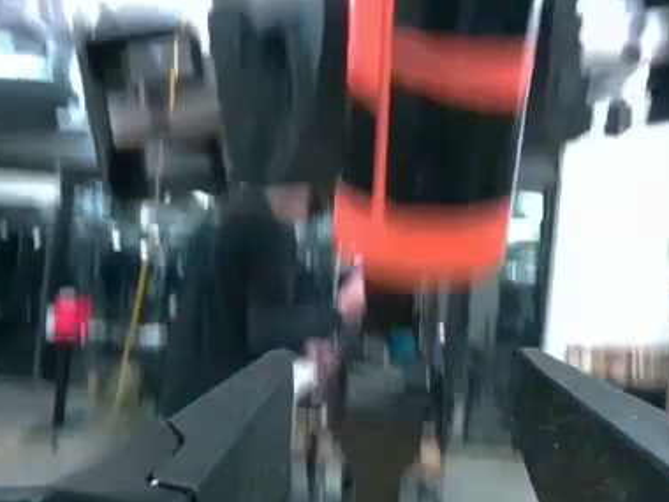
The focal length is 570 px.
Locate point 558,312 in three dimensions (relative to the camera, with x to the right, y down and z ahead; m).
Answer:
(1.821, 0.501, 4.518)

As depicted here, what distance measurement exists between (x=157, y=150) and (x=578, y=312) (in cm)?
481.0

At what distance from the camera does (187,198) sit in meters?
0.190

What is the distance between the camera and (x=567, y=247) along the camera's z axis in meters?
4.453

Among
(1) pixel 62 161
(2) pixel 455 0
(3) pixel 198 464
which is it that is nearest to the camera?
(3) pixel 198 464

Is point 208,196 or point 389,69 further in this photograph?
point 208,196

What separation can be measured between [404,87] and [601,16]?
122mm

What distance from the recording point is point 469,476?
4.031m

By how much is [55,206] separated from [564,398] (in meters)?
5.427

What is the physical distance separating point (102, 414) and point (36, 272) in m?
1.360

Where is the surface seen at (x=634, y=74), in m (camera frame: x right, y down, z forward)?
(0.097, -0.057, 0.182)

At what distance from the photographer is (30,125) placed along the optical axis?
4798mm

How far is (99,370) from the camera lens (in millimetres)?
5014

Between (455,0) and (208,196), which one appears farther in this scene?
(208,196)

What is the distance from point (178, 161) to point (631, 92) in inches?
5.87

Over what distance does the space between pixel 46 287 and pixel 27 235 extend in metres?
0.478

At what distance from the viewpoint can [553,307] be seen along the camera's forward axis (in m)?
4.512

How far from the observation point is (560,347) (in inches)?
177.28

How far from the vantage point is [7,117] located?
4622 mm

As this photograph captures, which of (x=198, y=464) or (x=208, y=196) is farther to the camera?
(x=208, y=196)

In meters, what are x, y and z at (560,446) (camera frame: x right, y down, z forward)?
(0.034, 0.030, 0.083)

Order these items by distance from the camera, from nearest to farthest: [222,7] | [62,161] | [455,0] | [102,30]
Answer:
[455,0] → [222,7] → [102,30] → [62,161]

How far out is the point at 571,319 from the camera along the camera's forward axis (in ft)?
14.837
